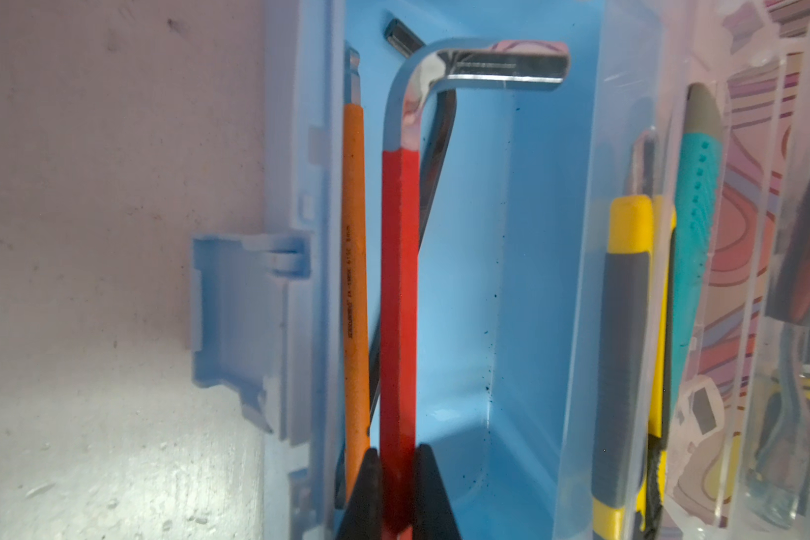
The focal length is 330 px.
- As the gripper's camera sees it, which way, up or down, to aim at the orange hex key near column 355, row 248?
- Up
- From the tips of the fingers, how far forward along the approach axis is the red hex key near column 399, row 298?
- About 0.014 meters
- With 0.16 meters more along my pointing direction, would I still be short of the orange hex key near column 355, row 248? Answer yes or no.
- No
- State the lateral offset of the orange hex key near column 355, row 248 with respect to the gripper tips.
- Left by 0.012 meters
- what sideways move puts the gripper in line with the red hex key near column 399, row 298?
- Right by 0.004 meters
- What vertical jog, in the gripper's frame, puts the fingertips in line with the red hex key near column 399, row 298?
- Up by 0.045 meters
